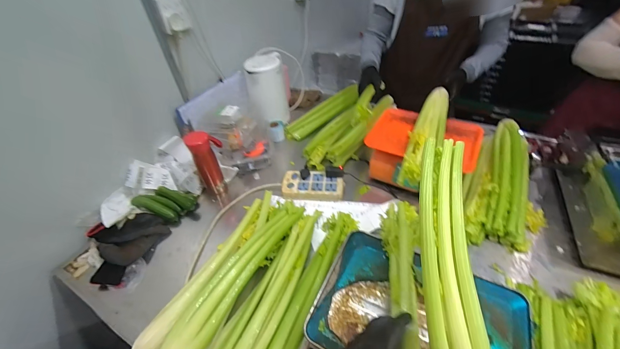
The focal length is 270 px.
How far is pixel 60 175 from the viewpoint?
596 millimetres

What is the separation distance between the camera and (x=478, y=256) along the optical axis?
0.638m

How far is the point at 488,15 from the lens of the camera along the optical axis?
0.884 meters

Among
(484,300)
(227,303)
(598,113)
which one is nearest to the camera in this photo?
(484,300)

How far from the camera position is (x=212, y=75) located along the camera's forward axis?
87.9 centimetres

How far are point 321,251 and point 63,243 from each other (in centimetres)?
71.2

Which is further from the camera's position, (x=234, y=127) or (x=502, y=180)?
(x=234, y=127)

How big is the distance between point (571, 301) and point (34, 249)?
3.879 ft

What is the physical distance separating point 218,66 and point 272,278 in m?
0.697

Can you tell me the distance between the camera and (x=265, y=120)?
986 millimetres

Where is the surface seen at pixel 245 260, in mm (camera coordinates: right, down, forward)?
(-140, 188, 584)

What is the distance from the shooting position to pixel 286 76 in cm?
109.0

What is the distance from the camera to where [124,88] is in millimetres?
677

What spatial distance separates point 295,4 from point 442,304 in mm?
1244

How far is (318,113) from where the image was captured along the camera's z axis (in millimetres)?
1049

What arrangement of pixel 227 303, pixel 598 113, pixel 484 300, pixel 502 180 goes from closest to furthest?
pixel 484 300 < pixel 227 303 < pixel 502 180 < pixel 598 113

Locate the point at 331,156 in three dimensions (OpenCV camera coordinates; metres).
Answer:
(0.071, -0.060, 0.886)

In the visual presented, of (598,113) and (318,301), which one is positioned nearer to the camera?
(318,301)

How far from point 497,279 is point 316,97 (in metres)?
0.940

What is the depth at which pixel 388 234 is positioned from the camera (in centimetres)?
50.9

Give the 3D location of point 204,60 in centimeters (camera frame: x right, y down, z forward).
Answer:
(-33.0, -35.7, 83.6)

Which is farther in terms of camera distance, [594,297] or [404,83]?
[404,83]

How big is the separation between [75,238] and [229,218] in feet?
1.390
